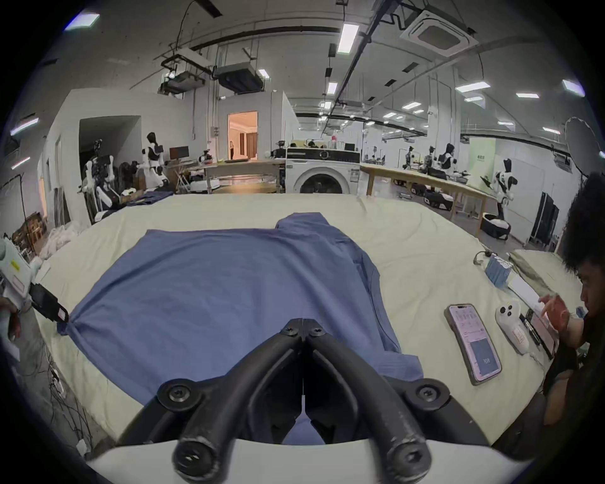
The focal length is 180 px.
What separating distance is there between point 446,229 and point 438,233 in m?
0.11

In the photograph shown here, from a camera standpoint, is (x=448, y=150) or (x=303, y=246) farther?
(x=448, y=150)

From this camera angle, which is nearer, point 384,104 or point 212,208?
point 212,208

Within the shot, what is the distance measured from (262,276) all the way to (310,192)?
122.3 cm

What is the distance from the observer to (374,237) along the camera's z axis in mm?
504

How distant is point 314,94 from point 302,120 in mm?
1447

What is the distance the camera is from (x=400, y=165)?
6.05 metres

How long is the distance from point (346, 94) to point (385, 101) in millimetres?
1838

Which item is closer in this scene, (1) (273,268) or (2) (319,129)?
(1) (273,268)

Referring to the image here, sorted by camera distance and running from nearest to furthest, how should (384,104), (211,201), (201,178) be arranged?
(211,201)
(201,178)
(384,104)

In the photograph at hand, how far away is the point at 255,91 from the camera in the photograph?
464.3 cm

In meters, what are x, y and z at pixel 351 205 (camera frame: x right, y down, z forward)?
(0.222, -0.166, 0.786)

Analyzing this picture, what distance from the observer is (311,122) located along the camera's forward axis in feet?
22.52

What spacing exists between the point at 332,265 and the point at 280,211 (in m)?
0.41

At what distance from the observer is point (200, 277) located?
1.024 feet

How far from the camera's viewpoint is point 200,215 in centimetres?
63.4

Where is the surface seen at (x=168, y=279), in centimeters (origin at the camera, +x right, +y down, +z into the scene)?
(-27.5, 7.6, 29.7)

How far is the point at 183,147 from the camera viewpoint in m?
4.20

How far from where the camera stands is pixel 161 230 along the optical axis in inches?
18.80

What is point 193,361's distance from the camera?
17.0 centimetres

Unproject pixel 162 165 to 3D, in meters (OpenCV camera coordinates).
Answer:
(-2.999, -1.637, 2.851)

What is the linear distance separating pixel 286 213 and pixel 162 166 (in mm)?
3882

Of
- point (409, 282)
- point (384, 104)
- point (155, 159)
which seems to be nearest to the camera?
point (409, 282)
